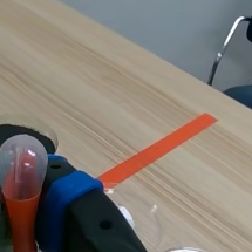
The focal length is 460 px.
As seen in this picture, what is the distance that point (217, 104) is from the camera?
2.117ft

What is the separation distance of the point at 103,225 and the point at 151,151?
447 millimetres

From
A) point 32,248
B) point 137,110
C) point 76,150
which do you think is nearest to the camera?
point 32,248

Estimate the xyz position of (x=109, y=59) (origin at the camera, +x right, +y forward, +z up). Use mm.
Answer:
(-26, 684, 97)

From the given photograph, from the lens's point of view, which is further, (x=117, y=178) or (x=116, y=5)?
(x=116, y=5)

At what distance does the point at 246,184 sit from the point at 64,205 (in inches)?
17.86

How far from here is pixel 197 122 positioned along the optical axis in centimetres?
60.2

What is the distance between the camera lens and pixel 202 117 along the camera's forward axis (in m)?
0.611

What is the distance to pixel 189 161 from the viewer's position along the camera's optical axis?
535mm

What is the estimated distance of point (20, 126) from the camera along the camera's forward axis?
51.7 cm

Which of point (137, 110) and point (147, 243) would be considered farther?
point (137, 110)

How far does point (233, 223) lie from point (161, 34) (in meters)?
0.895

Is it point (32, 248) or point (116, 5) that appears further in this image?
point (116, 5)

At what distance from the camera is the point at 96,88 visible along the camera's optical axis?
0.616 m

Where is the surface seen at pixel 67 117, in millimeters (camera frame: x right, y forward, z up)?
(-71, 552, 10)

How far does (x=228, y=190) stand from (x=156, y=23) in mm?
844

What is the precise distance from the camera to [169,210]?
0.465 meters

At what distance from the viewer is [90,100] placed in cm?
59.3

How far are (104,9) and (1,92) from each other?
76.7cm

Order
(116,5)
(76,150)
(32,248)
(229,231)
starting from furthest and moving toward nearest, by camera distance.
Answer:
1. (116,5)
2. (76,150)
3. (229,231)
4. (32,248)

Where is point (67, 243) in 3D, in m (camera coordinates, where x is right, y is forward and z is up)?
(-0.013, 0.097, -0.025)

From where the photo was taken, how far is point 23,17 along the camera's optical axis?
2.436 ft

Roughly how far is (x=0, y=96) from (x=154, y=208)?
238mm
